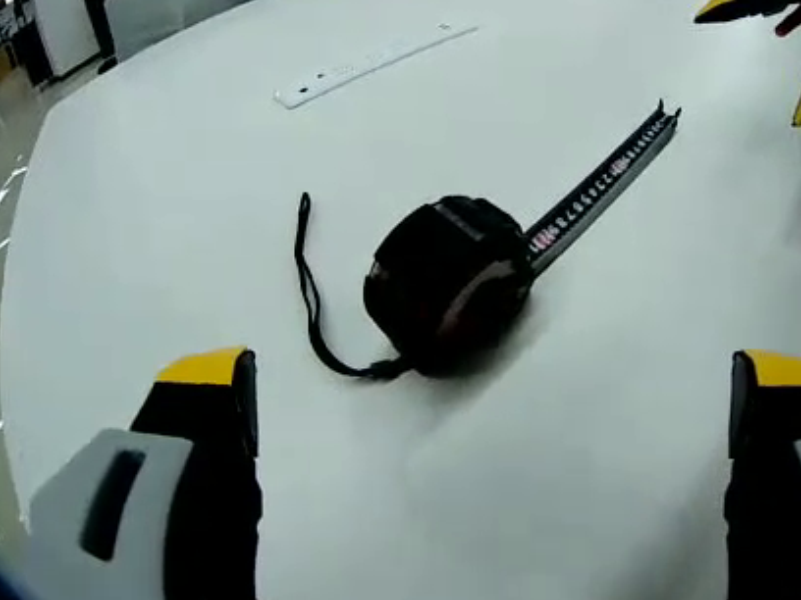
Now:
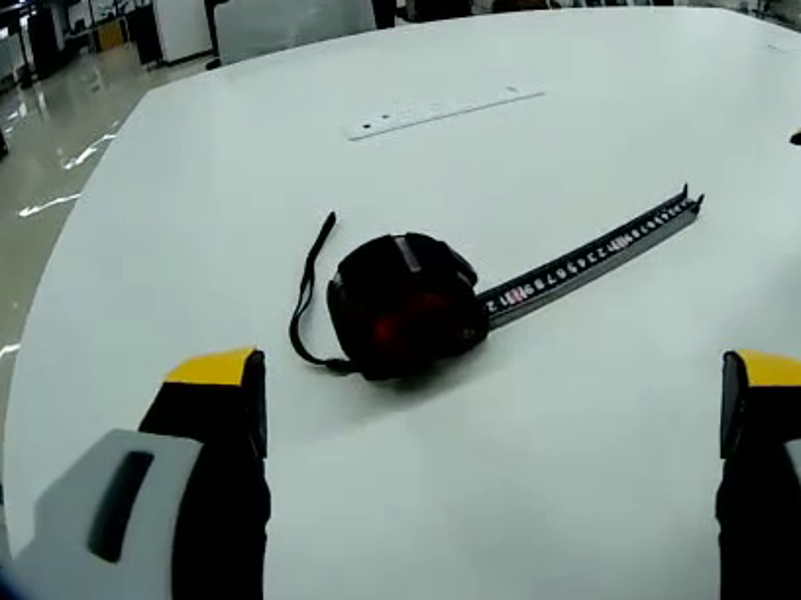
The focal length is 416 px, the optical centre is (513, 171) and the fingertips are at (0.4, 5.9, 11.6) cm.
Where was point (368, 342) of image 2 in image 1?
[433, 334]
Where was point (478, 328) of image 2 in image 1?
[527, 284]
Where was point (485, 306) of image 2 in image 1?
[526, 258]
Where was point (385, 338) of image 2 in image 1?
[453, 323]
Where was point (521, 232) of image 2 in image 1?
[516, 171]
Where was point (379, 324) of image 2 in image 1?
[448, 310]
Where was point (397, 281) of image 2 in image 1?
[455, 256]
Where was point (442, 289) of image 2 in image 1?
[506, 254]
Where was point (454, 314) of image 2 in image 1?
[516, 277]
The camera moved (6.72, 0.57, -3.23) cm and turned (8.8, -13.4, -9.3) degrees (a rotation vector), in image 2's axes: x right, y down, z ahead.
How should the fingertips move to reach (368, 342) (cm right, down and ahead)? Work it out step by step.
In image 1: (433, 334)
Lens distortion: too large to triangulate
Depth: about 19.6 cm
Right of the camera: about -7.6 cm
Down from the camera: about 9.0 cm
Offset = (right, down, depth) - fingertips = (-7.6, 9.0, 19.6) - (0.4, 5.9, 11.6) = (-8.0, 3.1, 8.0) cm
Is that point where the fingertips would close? no
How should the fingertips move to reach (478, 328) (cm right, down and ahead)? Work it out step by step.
In image 1: (527, 284)
Lens distortion: small
Without the rotation = (527, 284) rotated by (-8.8, 13.4, 9.3) degrees = (604, 370)
Disparity in x = 604 - 478 = 126 px
Pixels from centre = 604 - 513 = 91 px
Depth = (focal length * move right - pixels from centre * move ahead) / disparity = (416 * 6.72 - 91 * (-3.23)) / 126 = (2795.52 - (-293.93)) / 126 = 3089.45 / 126 = 24.5 cm
Right of the camera: about -2.2 cm
Down from the camera: about 9.7 cm
Offset = (right, down, depth) - fingertips = (-2.2, 9.7, 24.5) - (0.4, 5.9, 11.6) = (-2.6, 3.8, 12.9) cm
Is that point where the fingertips would close? no
